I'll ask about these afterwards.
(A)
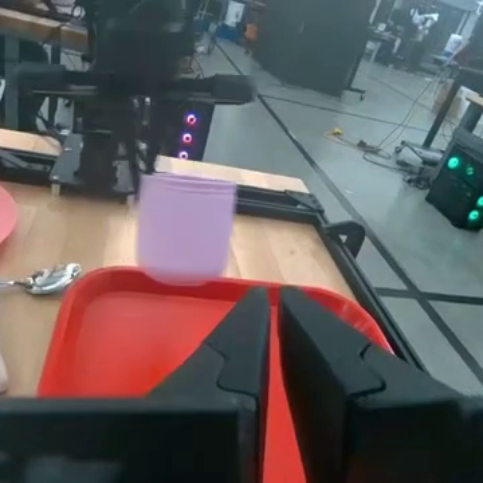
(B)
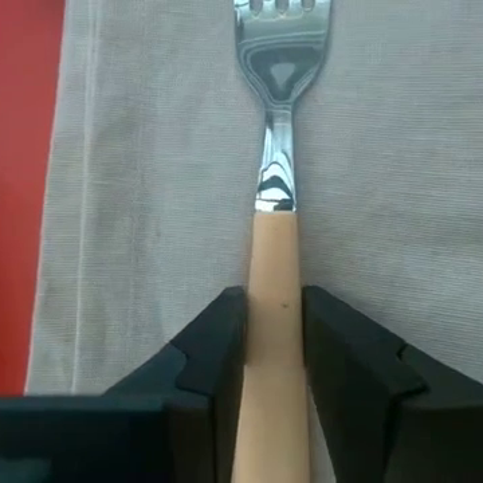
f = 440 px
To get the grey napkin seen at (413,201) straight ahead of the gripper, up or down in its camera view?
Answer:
up
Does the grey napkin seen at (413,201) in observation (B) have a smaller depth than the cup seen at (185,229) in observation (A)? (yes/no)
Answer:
Yes.
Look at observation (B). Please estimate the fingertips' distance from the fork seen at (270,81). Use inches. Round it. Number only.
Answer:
2
